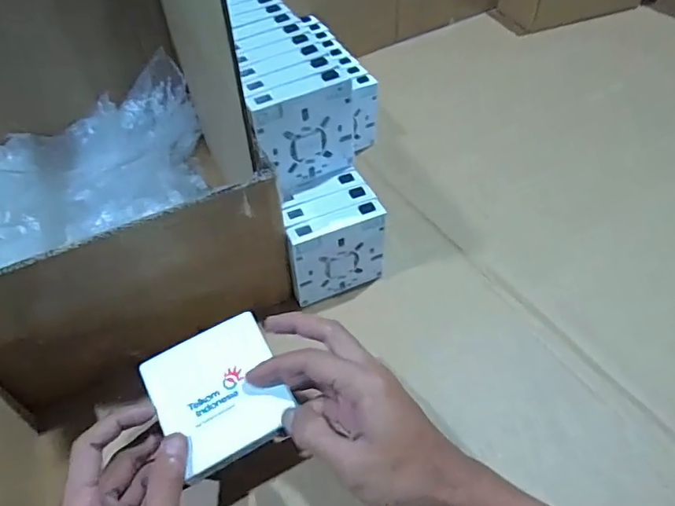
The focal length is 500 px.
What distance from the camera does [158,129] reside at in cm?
55.2

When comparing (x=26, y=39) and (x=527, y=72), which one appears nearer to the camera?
(x=26, y=39)

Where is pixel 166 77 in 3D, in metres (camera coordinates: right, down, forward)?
(-0.192, -0.197, 0.564)

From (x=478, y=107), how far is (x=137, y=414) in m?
0.551

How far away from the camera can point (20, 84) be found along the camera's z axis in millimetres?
492

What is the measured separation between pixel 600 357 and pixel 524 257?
117 millimetres

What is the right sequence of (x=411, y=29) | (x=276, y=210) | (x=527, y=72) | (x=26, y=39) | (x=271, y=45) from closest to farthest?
1. (x=276, y=210)
2. (x=271, y=45)
3. (x=26, y=39)
4. (x=527, y=72)
5. (x=411, y=29)

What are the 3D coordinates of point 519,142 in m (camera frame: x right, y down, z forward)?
(0.235, -0.143, 0.650)

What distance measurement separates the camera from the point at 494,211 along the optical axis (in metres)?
0.534

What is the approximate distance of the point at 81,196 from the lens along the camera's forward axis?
0.443 metres

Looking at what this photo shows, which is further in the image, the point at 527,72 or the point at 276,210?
the point at 527,72

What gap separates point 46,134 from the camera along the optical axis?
53.4 cm

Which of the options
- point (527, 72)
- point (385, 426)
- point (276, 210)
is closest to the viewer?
point (385, 426)

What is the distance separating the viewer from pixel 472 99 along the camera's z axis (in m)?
0.669

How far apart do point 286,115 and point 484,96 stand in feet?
1.200

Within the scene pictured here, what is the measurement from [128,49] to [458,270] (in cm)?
42.2

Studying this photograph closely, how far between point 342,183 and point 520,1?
546 millimetres

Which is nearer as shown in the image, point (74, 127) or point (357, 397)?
point (357, 397)

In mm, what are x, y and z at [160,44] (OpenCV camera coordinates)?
(-196, -231, 558)

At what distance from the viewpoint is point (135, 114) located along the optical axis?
0.556m

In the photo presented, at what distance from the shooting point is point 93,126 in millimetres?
540

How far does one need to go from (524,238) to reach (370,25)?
42.8 centimetres

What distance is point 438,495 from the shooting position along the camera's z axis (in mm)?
290
